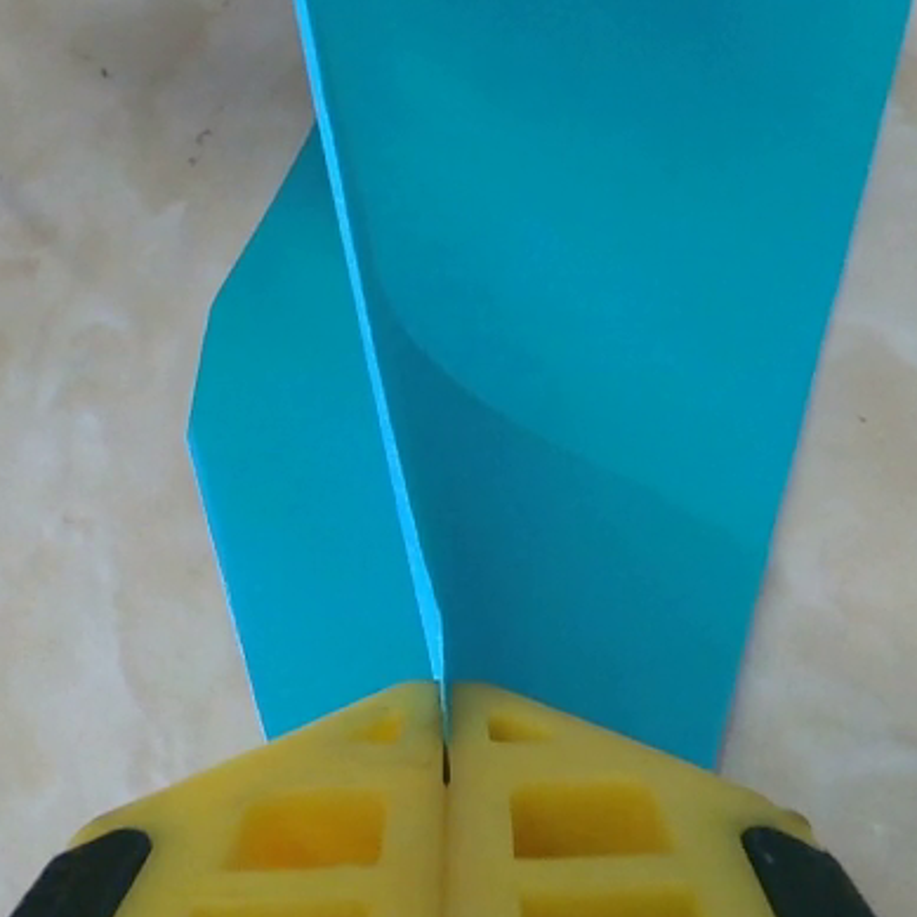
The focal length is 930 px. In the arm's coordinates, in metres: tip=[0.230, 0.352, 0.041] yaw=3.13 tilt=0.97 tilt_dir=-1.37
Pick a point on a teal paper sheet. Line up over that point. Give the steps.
Teal paper sheet: pixel (599, 90)
Spot straight below the gripper: (507, 763)
Offset right in the picture ≈ 0.022 m
Offset up in the picture ≈ 0.090 m
Picture right, in the arm's axes = (cos(yaw), sin(yaw)) = (cos(3.13), sin(3.13)) = (-1.000, 0.012)
Picture up, in the arm's axes = (-sin(yaw), cos(yaw)) = (-0.012, -1.000)
Move = offset right · picture right + offset up · picture up = 0.022 · (-1.000, 0.012) + 0.090 · (-0.012, -1.000) = (-0.023, -0.090) m
Target = tip + move = (0.230, 0.352) + (-0.023, -0.090) = (0.207, 0.262) m
Length of the move = √((-0.023)² + (-0.090)²) = 0.093 m
Lined up before moving (within 0.02 m)? 0.093 ≥ 0.02, so no
